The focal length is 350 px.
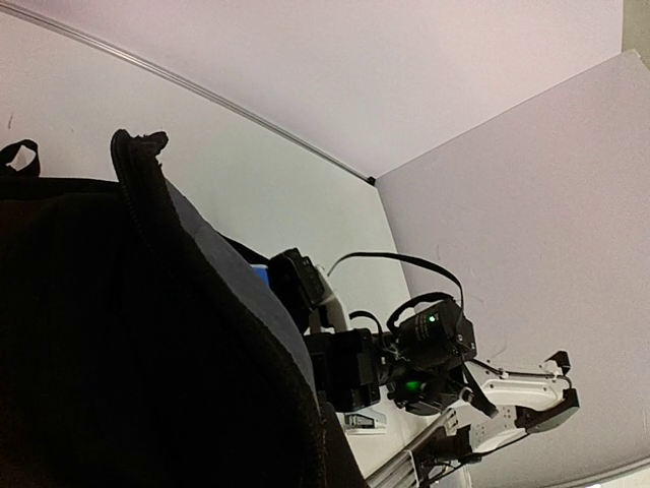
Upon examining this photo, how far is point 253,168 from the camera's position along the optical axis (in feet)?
2.01

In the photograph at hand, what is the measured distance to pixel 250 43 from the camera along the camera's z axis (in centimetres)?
54.0

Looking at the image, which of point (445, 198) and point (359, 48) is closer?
point (359, 48)

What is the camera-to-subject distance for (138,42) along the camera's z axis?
1.532 feet

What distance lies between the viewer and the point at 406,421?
0.67m

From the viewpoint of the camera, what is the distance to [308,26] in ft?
1.75

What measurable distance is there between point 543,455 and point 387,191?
925 millimetres

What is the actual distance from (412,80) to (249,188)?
450mm

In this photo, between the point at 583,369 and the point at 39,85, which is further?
the point at 583,369

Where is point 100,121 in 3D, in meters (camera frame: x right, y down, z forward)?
(-0.287, -0.154, 0.380)

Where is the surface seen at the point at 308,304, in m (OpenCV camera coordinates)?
(-0.007, 0.058, 0.299)

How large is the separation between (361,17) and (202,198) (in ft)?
1.38

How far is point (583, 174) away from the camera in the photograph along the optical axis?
71.6 centimetres

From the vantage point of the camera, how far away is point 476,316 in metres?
0.85

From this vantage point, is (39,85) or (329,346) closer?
(329,346)

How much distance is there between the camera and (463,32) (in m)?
0.58

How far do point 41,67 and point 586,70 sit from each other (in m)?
1.25

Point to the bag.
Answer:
[102,356]
